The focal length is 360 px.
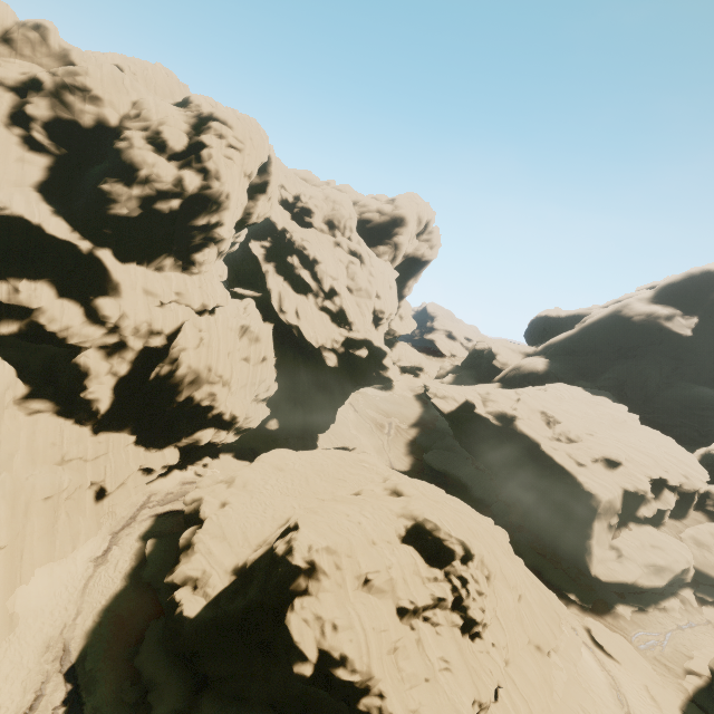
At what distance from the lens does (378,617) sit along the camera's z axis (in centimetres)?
1692

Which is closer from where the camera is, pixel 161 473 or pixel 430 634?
pixel 430 634

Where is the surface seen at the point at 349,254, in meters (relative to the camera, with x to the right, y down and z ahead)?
(-1.27, -17.94, 62.75)

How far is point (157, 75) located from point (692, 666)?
8872 centimetres

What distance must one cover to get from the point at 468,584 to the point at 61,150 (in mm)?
47717

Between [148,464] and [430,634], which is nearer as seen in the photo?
[430,634]

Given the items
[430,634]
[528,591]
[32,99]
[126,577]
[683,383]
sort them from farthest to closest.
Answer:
[683,383] → [32,99] → [528,591] → [126,577] → [430,634]

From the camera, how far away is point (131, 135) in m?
33.4

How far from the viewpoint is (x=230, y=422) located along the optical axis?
41.0 m

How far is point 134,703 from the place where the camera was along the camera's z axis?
61.2 feet

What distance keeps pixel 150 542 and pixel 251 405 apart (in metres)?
20.3

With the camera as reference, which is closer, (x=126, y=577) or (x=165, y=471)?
(x=126, y=577)

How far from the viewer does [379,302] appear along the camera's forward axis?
208 feet

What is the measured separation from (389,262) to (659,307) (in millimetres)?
53333

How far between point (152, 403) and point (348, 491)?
2084 cm

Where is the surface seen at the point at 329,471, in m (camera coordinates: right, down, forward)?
(-2.48, 10.37, 32.38)

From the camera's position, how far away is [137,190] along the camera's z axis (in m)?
32.1

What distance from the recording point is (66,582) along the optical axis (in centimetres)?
2372

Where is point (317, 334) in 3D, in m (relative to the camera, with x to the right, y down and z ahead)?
(-5.79, -3.35, 52.22)

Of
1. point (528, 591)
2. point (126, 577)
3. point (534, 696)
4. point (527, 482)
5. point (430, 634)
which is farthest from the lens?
point (527, 482)

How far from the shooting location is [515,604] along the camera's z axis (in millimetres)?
24938

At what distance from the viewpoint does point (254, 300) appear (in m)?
53.3

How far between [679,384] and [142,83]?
94.5 m
